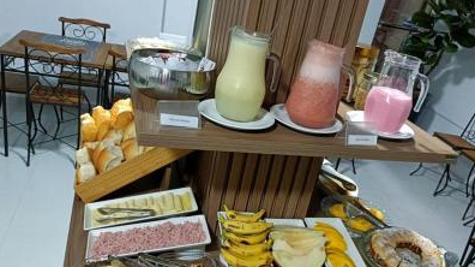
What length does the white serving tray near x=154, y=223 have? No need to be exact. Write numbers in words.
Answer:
thirty-four centimetres
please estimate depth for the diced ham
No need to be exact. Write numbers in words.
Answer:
one hundred sixty-six centimetres
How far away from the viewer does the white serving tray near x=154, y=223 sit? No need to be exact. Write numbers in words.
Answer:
one hundred seventy-three centimetres
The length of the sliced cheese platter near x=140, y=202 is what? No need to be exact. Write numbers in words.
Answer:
thirty-four centimetres
